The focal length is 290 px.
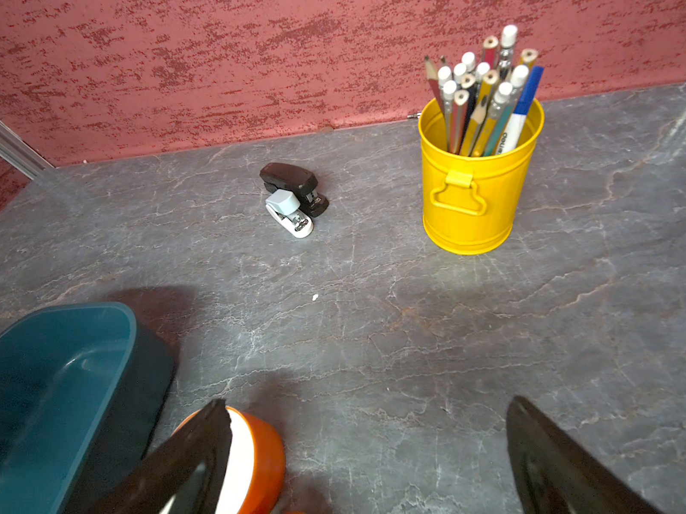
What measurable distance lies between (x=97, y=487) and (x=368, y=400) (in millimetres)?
199

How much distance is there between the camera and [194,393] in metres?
0.28

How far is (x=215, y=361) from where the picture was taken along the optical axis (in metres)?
0.29

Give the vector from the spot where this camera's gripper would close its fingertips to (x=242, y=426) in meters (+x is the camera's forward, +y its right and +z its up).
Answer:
(0.107, -0.075, -0.058)

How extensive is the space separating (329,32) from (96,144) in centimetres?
53.5

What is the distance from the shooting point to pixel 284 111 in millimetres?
494

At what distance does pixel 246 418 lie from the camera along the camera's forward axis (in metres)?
0.21

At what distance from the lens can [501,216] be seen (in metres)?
0.24

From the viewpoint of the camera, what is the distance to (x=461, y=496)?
190mm

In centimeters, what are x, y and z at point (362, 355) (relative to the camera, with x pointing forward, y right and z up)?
(25.9, 1.9, -8.1)

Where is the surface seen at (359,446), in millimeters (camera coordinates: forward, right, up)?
(222, 13, -134)

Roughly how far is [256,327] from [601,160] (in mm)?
414

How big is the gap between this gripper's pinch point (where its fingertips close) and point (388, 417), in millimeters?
150

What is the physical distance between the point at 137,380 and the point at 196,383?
0.166ft

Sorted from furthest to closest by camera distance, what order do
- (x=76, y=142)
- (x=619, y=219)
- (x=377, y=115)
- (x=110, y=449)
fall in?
1. (x=76, y=142)
2. (x=377, y=115)
3. (x=619, y=219)
4. (x=110, y=449)

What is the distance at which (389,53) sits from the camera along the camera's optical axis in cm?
40.0

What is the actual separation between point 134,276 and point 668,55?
0.75 m

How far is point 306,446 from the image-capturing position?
0.23 meters

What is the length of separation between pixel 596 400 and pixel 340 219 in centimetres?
28.1

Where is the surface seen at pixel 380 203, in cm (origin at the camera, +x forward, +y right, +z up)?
(35.3, 4.7, 6.2)

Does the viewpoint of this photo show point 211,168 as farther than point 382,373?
Yes

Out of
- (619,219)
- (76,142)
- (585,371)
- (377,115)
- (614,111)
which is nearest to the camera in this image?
(585,371)

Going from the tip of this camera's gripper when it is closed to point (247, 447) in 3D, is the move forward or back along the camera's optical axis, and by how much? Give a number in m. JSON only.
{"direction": "forward", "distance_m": 0.101}

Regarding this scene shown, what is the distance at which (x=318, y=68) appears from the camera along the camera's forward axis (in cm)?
43.1

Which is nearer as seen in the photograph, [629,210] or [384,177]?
[629,210]

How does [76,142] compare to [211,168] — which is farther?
[76,142]

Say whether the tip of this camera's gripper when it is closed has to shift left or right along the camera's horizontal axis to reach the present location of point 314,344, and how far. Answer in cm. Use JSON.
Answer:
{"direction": "left", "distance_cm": 3.4}
